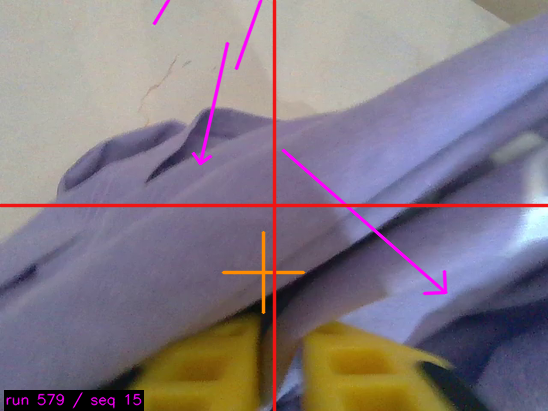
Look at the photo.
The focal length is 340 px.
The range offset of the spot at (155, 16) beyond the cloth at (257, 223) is 25 cm.
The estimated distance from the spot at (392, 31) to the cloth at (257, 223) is 41 cm.
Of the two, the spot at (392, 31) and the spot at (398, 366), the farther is the spot at (392, 31).
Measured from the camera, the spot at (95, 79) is 27 cm away.
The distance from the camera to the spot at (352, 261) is 8 cm.
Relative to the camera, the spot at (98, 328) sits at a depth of 7 cm.
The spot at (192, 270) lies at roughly 7 cm from the camera.
